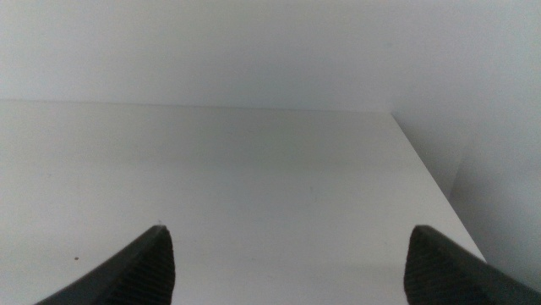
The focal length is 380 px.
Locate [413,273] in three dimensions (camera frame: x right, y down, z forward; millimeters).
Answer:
(44, 35, 113)

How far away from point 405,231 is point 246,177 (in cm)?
18.5

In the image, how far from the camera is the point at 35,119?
0.575 metres

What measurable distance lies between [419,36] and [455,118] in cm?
16.3

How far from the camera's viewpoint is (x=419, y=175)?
0.476m

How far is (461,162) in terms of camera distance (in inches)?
27.15

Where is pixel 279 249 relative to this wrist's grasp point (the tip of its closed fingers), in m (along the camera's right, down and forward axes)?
(0.006, 0.055, 0.233)

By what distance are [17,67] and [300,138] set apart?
0.459 metres

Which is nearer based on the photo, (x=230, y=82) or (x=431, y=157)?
(x=230, y=82)

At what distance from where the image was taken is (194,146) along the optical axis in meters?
0.524

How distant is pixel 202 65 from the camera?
1.984ft

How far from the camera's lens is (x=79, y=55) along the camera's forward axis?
596 millimetres

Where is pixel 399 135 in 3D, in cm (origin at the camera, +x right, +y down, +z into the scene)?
(20.5, -2.9, 58.4)

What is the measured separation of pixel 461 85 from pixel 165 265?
639mm

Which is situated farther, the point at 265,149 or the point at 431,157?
the point at 431,157

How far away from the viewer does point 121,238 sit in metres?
0.358

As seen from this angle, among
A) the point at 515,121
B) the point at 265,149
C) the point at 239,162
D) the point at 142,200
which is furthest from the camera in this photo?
the point at 515,121

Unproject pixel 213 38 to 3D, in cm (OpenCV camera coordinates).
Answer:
(-7.9, -17.7, 58.5)

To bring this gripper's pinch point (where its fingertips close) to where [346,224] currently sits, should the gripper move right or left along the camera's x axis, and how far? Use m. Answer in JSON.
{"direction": "right", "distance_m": 0.075}

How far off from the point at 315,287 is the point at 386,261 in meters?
0.074

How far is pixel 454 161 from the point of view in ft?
2.293

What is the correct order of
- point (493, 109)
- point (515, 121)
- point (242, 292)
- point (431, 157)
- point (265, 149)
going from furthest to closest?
1. point (431, 157)
2. point (493, 109)
3. point (515, 121)
4. point (265, 149)
5. point (242, 292)

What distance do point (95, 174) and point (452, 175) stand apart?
0.609 meters

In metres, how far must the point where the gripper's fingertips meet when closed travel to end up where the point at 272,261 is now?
0.228

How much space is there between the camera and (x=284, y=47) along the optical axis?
23.34 inches

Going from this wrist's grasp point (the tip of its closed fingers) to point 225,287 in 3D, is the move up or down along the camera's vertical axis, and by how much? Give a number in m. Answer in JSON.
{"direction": "down", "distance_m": 0.076}
